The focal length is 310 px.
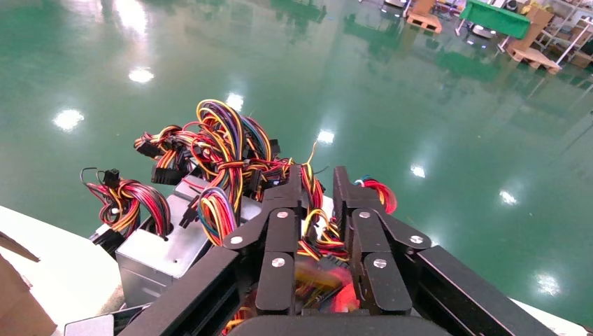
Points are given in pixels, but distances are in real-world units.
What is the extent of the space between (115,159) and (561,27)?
499.5 cm

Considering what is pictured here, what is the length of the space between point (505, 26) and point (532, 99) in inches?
51.53

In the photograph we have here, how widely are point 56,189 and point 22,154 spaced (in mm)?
298

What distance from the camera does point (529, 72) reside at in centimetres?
331.3

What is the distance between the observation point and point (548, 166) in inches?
84.25

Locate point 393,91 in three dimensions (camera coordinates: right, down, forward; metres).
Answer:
(0.783, -0.662, 2.516)

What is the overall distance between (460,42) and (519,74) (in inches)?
30.32

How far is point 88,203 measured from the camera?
4.399 ft

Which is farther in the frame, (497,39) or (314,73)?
(497,39)

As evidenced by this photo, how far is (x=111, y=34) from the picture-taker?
236.1 centimetres

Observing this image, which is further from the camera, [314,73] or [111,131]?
[314,73]

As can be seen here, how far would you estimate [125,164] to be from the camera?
1524 millimetres

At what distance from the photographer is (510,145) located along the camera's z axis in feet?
7.374

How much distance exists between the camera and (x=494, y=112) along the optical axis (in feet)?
8.411

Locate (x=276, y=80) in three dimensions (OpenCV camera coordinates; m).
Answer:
(-0.170, -0.704, 2.351)

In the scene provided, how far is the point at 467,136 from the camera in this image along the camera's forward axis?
224.6 cm

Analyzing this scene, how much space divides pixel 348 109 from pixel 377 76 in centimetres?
66.1

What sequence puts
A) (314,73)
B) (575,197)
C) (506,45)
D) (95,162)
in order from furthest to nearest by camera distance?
(506,45) → (314,73) → (575,197) → (95,162)

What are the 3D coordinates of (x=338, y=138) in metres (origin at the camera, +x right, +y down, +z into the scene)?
(0.255, -0.214, 1.971)

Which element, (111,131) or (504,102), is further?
(504,102)

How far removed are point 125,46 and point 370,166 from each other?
201.2cm

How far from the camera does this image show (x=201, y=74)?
7.283 feet

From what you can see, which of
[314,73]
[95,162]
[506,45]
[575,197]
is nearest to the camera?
[95,162]
